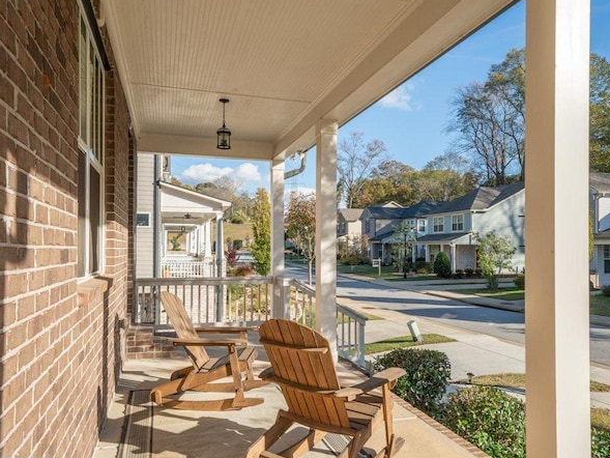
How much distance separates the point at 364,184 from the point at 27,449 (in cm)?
2667

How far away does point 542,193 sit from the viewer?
1946 mm

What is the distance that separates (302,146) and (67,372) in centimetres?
508

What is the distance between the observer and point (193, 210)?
11.4m

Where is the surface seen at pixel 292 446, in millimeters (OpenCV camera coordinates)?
(-73, 1276, 2679)

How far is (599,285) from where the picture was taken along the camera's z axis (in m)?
4.85

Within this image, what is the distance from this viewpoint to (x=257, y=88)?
4.72 meters

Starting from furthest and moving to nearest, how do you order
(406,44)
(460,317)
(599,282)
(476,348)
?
1. (460,317)
2. (476,348)
3. (599,282)
4. (406,44)

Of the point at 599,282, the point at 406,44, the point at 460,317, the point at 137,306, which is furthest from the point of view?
the point at 460,317

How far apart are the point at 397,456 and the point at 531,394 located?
1.13 metres

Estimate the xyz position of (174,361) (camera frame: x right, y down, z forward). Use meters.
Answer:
(-1.48, 1.50, 5.19)

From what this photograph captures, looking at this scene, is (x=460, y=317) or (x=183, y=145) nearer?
(x=183, y=145)

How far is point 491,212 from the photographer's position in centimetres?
2048

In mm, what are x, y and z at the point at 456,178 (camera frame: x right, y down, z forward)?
(7834, -2599, 23722)

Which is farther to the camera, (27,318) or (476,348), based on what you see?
(476,348)

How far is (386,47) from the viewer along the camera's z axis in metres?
3.44

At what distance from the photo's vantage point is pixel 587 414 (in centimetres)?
186

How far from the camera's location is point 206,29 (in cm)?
346

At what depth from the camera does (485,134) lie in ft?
43.0

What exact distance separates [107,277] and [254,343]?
330cm

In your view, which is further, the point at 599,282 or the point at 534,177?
the point at 599,282

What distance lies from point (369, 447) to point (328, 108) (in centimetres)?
322

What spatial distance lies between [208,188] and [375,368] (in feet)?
137
